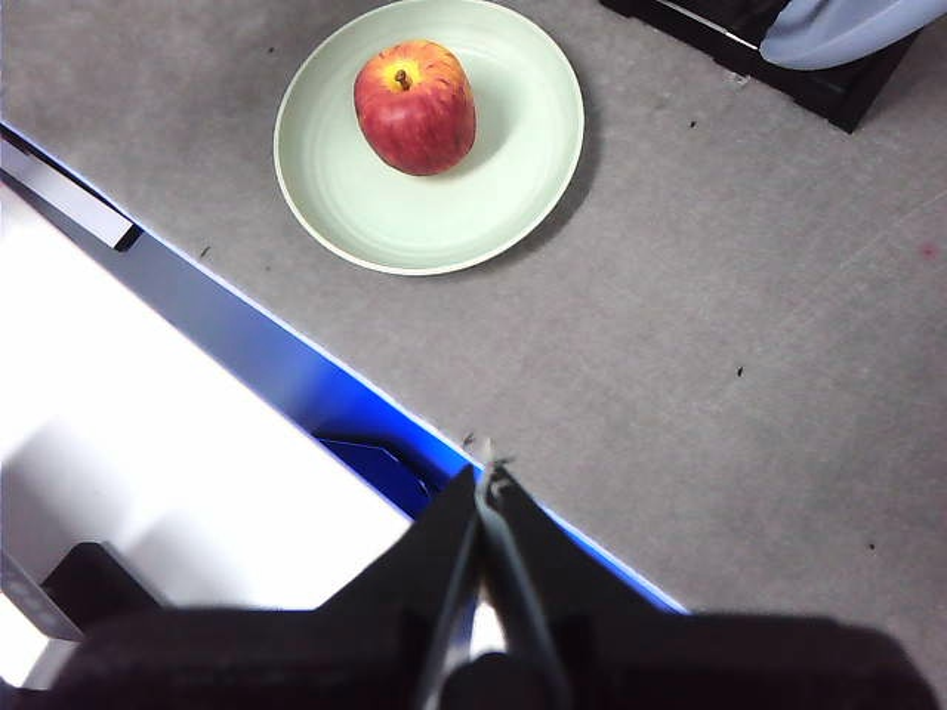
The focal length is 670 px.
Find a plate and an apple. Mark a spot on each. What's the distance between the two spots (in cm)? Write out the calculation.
Plate: pixel (503, 164), depth ≈ 43.4 cm
Apple: pixel (415, 108), depth ≈ 37.6 cm
Difference across the image ≈ 5.4 cm
Depth difference = 43.4 − 37.6 = 5.8 cm
Straight-line distance = √(difference across the image² + depth difference²) = √(5.4² + 5.8²) = 7.9 cm
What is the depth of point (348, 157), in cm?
44.5
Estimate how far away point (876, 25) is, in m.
0.306
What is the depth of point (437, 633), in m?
0.078
